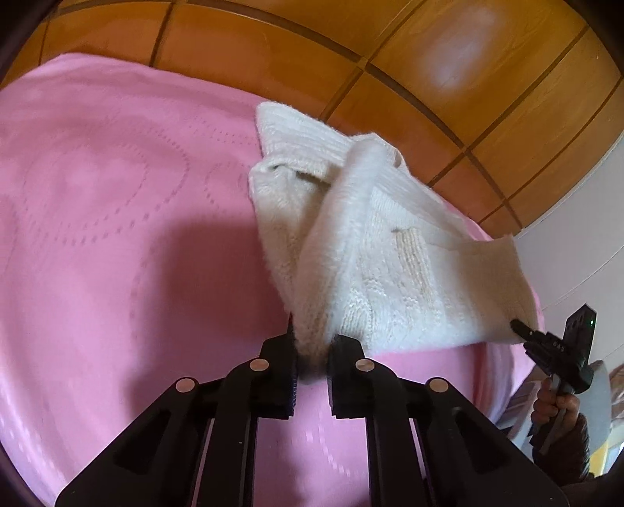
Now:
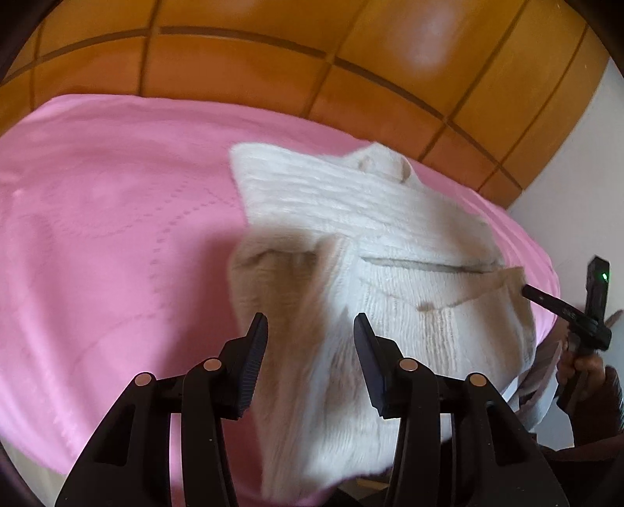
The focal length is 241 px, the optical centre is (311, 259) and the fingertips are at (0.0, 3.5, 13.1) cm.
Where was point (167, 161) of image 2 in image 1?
[165, 149]
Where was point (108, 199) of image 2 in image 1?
[88, 187]
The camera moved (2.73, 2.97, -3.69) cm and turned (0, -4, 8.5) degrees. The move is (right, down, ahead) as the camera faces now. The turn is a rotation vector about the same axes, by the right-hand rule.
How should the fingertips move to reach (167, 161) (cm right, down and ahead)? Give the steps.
Same point in image 1: (165, 149)
Lens distortion: too large to triangulate
Estimated depth ≈ 23.3 cm
Right of the camera ≈ -17.2 cm
Down from the camera ≈ -11.7 cm
Offset = (right, down, depth) - fingertips = (-17.2, -11.7, 23.3) - (0.0, 3.5, 13.1) = (-17.2, -15.2, 10.2) cm
Between the fingers? no
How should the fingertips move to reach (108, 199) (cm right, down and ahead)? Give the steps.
Same point in image 1: (88, 187)
Lens distortion: too large to triangulate
Estimated depth ≈ 16.7 cm
Right of the camera ≈ -19.8 cm
Down from the camera ≈ -5.9 cm
Offset = (right, down, depth) - fingertips = (-19.8, -5.9, 16.7) - (0.0, 3.5, 13.1) = (-19.8, -9.4, 3.6) cm
Between the fingers? no
